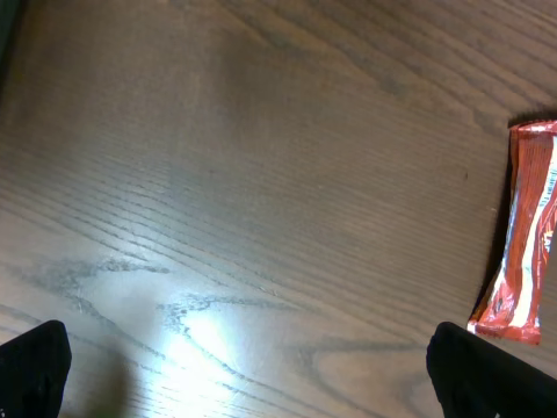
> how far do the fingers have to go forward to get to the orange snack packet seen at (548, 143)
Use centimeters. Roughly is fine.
About 20 centimeters along the axis.
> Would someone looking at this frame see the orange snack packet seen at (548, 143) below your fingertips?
No.
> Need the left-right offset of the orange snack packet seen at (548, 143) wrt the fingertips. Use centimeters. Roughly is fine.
22 centimeters right to line up with the orange snack packet seen at (548, 143).
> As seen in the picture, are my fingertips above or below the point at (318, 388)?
The fingertips appear above the point at (318, 388) in the picture.
